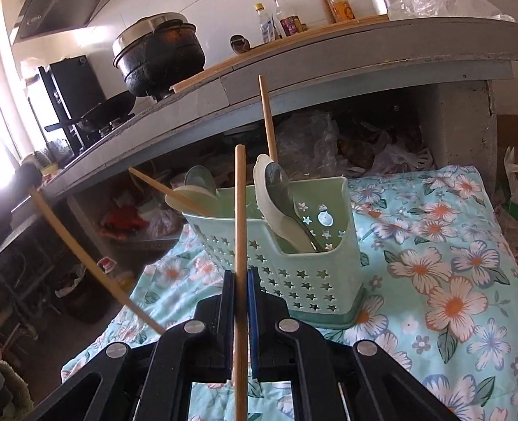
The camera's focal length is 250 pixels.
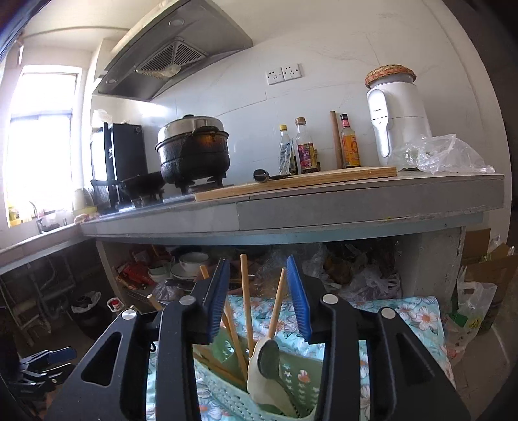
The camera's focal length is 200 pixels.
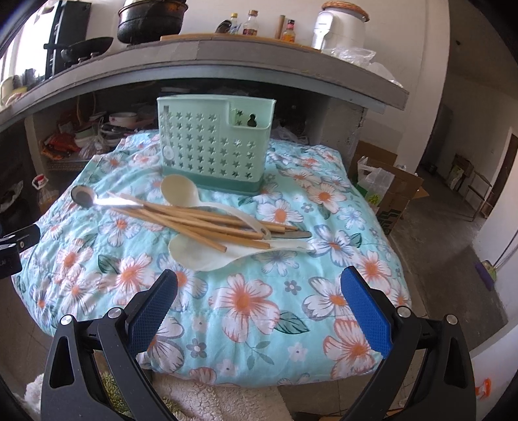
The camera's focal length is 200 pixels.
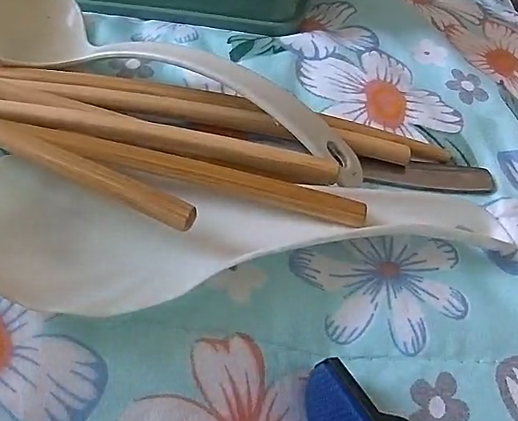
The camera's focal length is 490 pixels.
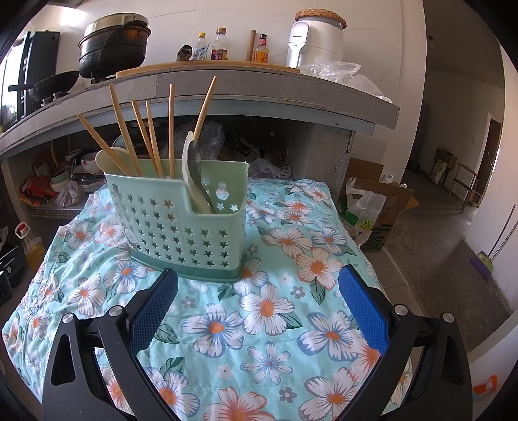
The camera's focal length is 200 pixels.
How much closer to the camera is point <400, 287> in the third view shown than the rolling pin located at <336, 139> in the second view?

56.6 cm.

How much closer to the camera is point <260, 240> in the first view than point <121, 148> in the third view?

21.9 cm.

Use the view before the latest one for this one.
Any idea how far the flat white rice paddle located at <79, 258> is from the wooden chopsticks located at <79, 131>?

About 4.4 cm.

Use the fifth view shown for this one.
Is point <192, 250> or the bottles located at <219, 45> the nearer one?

Point <192, 250>.

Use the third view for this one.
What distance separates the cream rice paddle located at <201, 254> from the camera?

About 21.4 cm.

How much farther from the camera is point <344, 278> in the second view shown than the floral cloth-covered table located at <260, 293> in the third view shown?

42.8 cm.

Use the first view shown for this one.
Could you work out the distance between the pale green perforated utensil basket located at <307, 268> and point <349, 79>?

About 32.5 cm.

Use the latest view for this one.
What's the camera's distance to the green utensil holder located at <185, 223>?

About 20.2 cm.

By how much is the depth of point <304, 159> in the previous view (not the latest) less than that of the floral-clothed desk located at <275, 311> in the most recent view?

7.3 cm.

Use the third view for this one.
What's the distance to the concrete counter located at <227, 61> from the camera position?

About 39.5 cm.

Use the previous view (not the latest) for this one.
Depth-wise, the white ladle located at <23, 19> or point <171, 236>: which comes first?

Point <171, 236>.

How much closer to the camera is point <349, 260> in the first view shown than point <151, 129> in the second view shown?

99.6 cm.

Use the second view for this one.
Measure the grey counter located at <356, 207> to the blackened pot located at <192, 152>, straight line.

About 51.9 cm.

